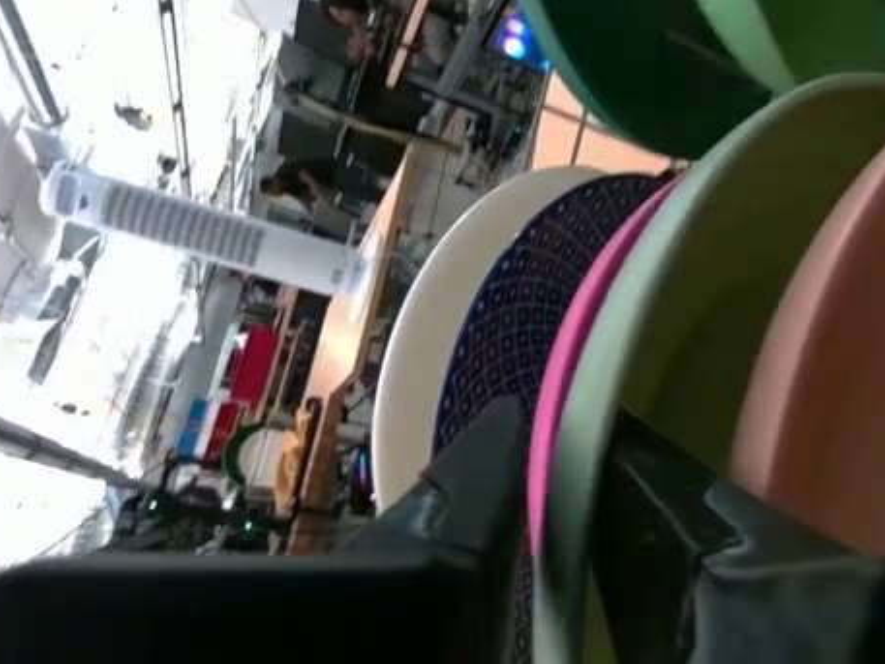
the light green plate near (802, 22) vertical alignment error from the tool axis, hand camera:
up by 7.7 centimeters
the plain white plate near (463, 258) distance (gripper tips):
14.1 centimeters
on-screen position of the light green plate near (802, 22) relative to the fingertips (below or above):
above
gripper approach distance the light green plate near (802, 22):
17.1 centimeters
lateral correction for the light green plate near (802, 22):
right by 10.7 centimeters
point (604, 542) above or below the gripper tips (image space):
below
